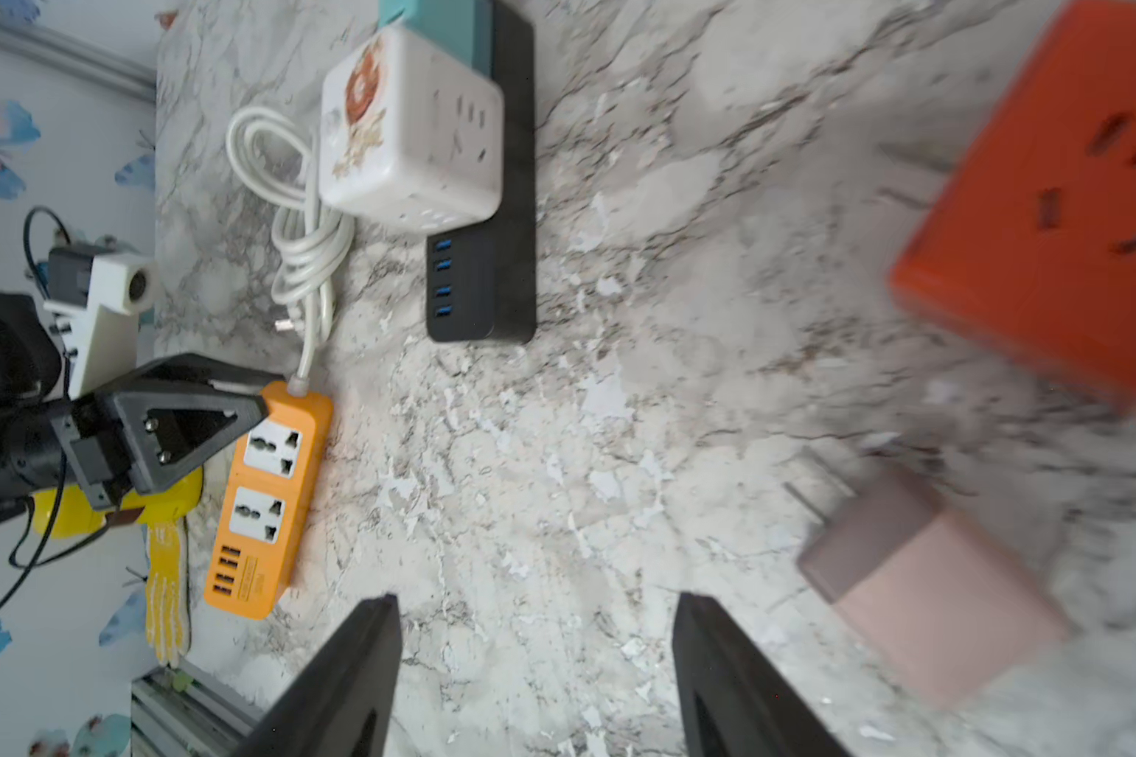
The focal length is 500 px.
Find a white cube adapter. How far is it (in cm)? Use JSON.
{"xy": [408, 130], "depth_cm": 17.9}
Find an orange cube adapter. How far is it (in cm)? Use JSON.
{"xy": [1074, 215], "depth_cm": 9.5}
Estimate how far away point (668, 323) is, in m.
0.207
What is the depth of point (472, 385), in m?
0.276
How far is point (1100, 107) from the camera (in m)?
0.094
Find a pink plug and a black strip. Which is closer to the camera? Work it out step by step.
Pink plug: at (922, 583), depth: about 13.2 cm
Black strip: at (481, 292), depth: about 23.1 cm
Comparison: 13.2 < 23.1
Closer: pink plug
